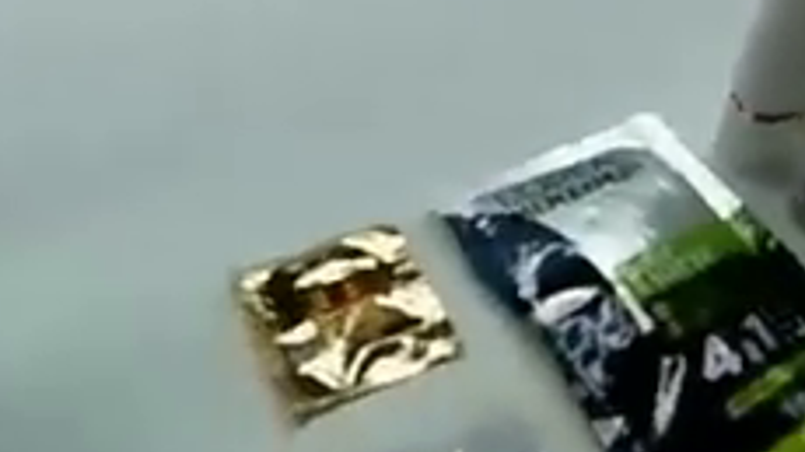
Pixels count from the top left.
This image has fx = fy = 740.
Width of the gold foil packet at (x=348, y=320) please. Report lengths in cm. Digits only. 6.1
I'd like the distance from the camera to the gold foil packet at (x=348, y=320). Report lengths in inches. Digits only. 10.0
